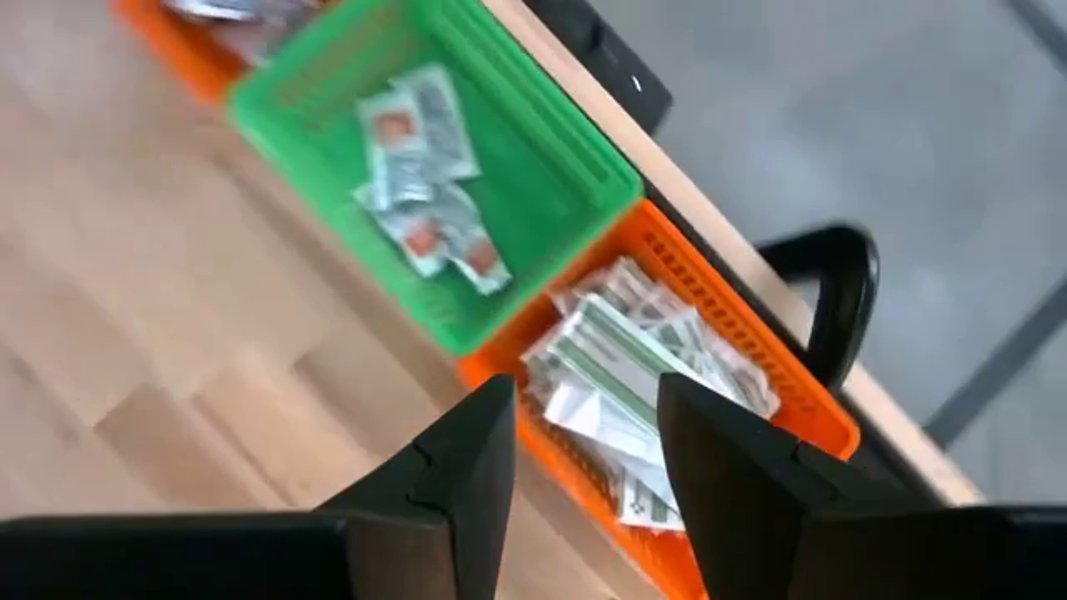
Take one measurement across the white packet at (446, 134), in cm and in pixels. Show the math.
Actual span ≈ 6.5 cm
Endpoints: (417, 68), (466, 178)
Span in the image = √((466 - 417)² + (178 - 68)²) = 120 px
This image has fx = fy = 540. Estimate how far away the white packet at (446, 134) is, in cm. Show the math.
Depth = focal length × actual span / span in the image = 540 × 6.5 / 120 = 29.2 cm
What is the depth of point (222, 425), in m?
0.275
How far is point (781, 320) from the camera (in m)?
0.290
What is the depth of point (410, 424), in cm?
28.3
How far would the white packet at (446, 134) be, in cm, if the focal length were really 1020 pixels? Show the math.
Depth = focal length × actual span / span in the image = 1020 × 6.5 / 120 = 55.2 cm
